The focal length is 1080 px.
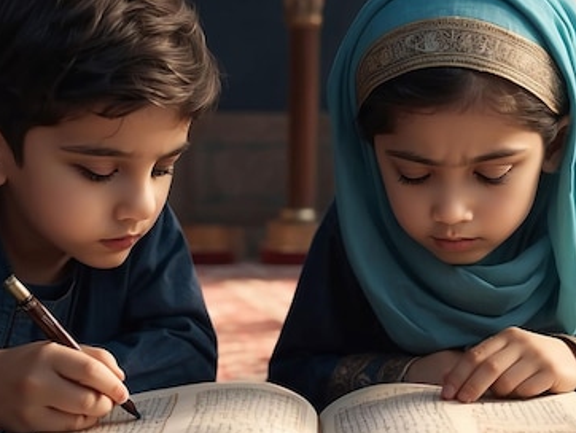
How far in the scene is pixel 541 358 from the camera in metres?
1.35

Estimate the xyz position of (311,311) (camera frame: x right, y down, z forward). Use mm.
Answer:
(37, 151, 1718)

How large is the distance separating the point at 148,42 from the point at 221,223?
22.1 ft

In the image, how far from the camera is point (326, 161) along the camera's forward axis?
27.2ft

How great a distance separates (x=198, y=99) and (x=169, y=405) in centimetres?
42

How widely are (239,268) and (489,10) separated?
5381 mm

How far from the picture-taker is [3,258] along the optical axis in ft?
5.39

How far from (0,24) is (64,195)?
0.25m

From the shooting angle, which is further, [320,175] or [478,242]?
[320,175]

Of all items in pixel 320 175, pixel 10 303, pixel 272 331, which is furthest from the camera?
pixel 320 175

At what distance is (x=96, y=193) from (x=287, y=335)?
48 centimetres

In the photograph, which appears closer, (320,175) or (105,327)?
(105,327)

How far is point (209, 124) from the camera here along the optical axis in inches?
318

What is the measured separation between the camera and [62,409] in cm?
120

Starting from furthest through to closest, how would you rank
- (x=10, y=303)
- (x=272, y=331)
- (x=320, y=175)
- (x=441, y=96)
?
1. (x=320, y=175)
2. (x=272, y=331)
3. (x=10, y=303)
4. (x=441, y=96)

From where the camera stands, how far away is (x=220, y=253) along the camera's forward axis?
7.16 metres

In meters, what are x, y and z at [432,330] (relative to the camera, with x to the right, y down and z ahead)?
(0.21, 0.17, 1.60)

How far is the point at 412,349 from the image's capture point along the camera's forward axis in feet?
5.32

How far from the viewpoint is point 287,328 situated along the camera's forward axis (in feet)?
5.72

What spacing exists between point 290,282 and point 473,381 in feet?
14.1

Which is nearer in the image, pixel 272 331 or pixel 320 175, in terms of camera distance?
pixel 272 331

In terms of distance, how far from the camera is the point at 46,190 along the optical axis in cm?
142

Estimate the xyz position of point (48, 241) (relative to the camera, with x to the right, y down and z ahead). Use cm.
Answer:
(-37, 4, 166)
